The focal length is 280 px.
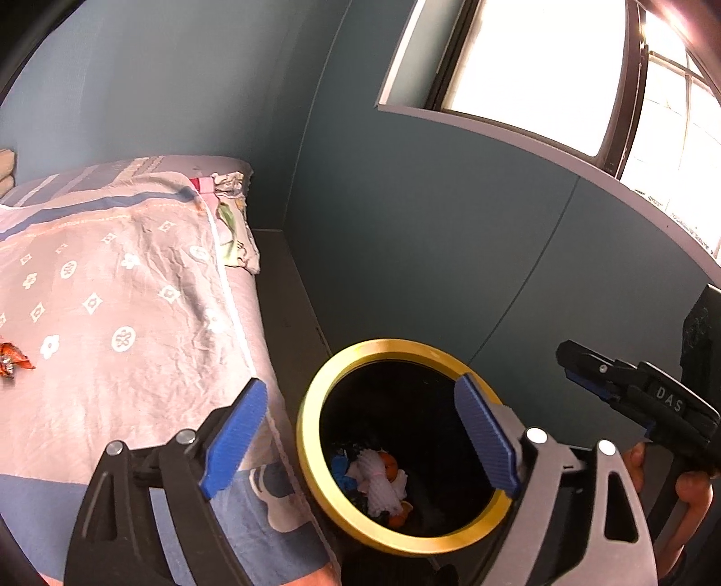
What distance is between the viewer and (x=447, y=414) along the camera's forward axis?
1.235ft

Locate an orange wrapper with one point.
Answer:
[11, 360]

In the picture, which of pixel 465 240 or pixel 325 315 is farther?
pixel 325 315

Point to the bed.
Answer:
(112, 315)

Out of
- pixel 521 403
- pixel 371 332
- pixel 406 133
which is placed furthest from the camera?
pixel 371 332

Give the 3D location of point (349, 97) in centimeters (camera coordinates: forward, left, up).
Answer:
(87.4, 4.3, 83.3)

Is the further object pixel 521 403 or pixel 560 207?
pixel 521 403

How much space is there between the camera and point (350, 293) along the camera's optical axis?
89.7 centimetres

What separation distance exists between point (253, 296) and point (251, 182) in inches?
49.76

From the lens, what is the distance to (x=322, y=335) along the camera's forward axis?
1.107 m

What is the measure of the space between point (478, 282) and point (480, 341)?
10.5cm

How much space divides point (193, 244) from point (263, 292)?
766 mm

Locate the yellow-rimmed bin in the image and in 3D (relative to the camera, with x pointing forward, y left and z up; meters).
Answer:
(311,455), at (0.210, 0.042, -0.128)

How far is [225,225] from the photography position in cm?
59.1

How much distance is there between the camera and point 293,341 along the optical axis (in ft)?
3.394

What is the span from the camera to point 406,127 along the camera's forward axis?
0.599 m

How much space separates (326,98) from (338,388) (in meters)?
1.380

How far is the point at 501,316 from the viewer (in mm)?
417

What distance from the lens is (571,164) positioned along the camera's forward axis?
0.889 ft

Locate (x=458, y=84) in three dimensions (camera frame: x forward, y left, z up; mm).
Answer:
(633, -313, 710)
